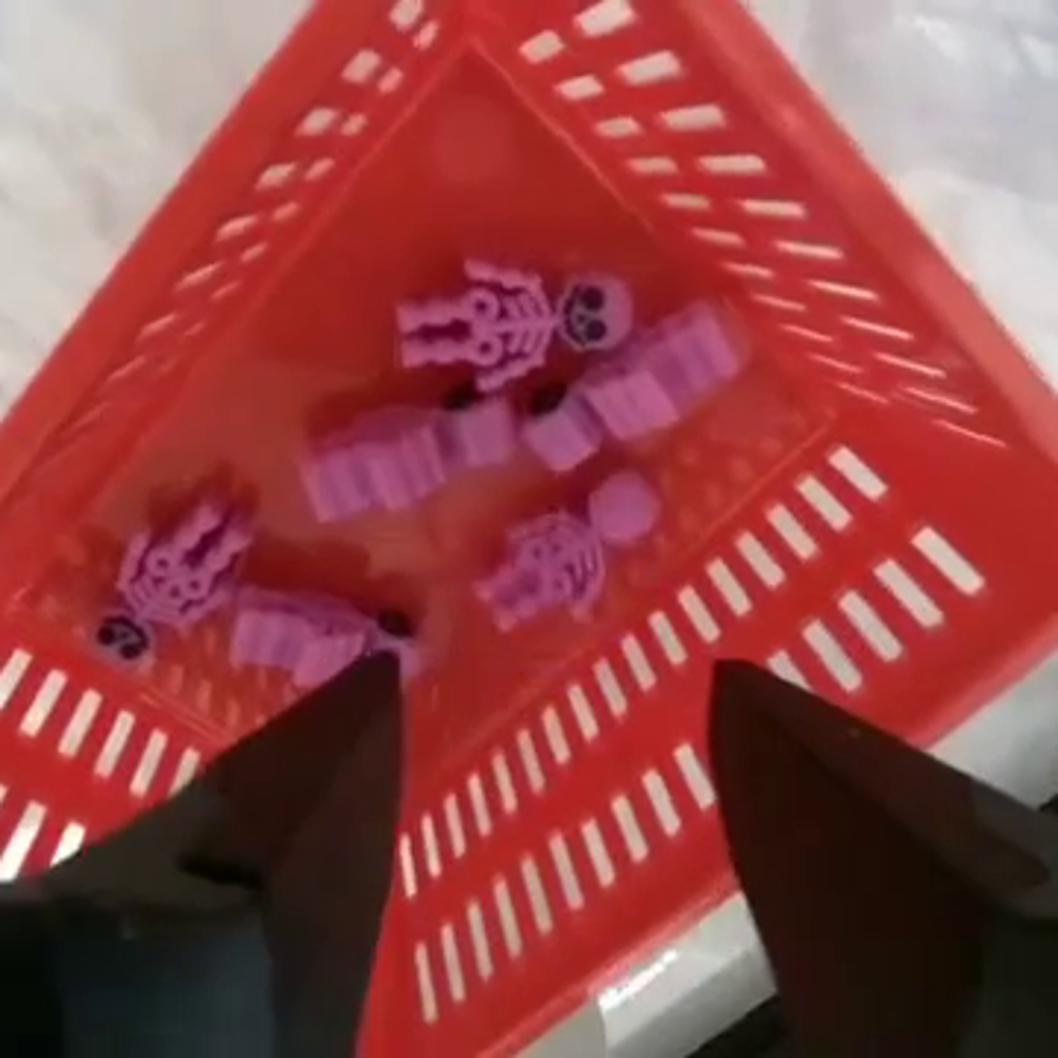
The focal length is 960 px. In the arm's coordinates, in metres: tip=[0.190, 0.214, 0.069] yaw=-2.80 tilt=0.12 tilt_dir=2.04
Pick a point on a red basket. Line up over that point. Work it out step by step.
Red basket: at (495, 442)
Spot straight below the gripper: (528, 486)
Gap right in the picture ≈ -0.006 m
Gap up in the picture ≈ 0.010 m
Picture right, in the arm's axes = (cos(yaw), sin(yaw)) = (cos(-2.80), sin(-2.80)) = (-0.942, -0.335)
Picture up, in the arm's axes = (-sin(yaw), cos(yaw)) = (0.335, -0.942)
Move = gap right × picture right + gap up × picture up = -0.006 × (-0.942, -0.335) + 0.010 × (0.335, -0.942) = (0.009, -0.007) m
Target = tip + move = (0.190, 0.214) + (0.009, -0.007) = (0.199, 0.207) m
Length of the move = √(0.009² + (-0.007)²) = 0.011 m
Lined up already (within 0.02 m)? 0.011 < 0.02, so yes
